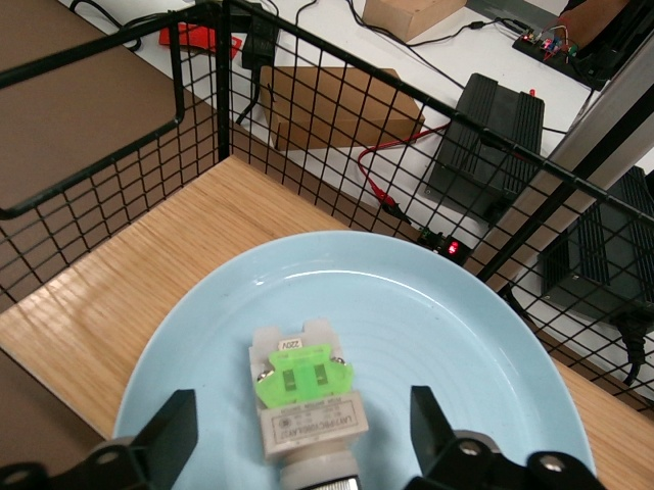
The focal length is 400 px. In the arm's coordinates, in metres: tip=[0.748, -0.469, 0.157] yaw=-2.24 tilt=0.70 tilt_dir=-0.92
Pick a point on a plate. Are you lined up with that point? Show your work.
Plate: at (460, 337)
Spot straight below the gripper: (305, 398)
Gap right in the image ~ 0.078 m
Gap up in the image ~ 0.032 m
Image right, in the arm's axes = (cos(yaw), sin(yaw)) = (cos(-2.24), sin(-2.24)) = (-0.620, -0.784)
Image up, in the arm's axes = (-sin(yaw), cos(yaw)) = (0.784, -0.620)
Move = gap right * image right + gap up * image up = 0.078 * (-0.620, -0.784) + 0.032 * (0.784, -0.620) = (-0.023, -0.081) m
New position = tip + move = (0.748, -0.469) + (-0.023, -0.081) = (0.725, -0.550) m
Length of the move = sqrt((-0.023)**2 + (-0.081)**2) = 0.084 m
Lined up (within 0.02 m)? 0.084 >= 0.02, so no
